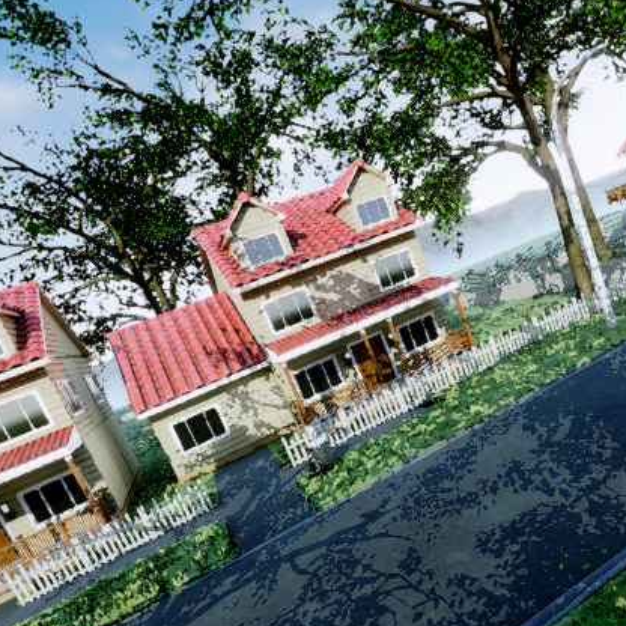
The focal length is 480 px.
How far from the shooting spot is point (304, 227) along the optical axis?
2169cm

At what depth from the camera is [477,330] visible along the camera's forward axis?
2610 centimetres

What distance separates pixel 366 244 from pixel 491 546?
14527mm

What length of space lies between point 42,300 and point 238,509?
13.5 metres

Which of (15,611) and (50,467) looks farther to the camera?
(50,467)

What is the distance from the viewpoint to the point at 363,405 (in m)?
18.3

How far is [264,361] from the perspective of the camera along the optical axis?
1979 cm

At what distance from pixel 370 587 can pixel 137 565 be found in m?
8.20

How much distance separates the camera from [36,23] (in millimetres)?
29171

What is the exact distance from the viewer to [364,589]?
784cm

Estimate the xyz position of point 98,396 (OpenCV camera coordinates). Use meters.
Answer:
(-10.01, 4.13, 24.08)

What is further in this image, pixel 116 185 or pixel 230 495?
pixel 116 185

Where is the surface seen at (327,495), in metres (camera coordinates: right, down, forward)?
(0.40, 4.94, 12.49)

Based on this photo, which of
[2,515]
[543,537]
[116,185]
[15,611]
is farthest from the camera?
[116,185]

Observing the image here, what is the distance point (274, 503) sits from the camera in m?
13.5

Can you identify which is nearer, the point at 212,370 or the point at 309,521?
the point at 309,521

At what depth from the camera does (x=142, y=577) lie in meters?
12.1

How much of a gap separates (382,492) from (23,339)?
13.9 m

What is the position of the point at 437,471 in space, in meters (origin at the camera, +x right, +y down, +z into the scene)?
(3.08, 3.94, 11.23)

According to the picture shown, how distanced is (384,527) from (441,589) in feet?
8.97

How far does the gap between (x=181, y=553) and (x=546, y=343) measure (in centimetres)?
1461

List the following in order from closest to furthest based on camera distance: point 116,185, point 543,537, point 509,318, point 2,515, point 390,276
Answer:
1. point 543,537
2. point 2,515
3. point 390,276
4. point 509,318
5. point 116,185

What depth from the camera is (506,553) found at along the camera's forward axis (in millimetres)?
7137
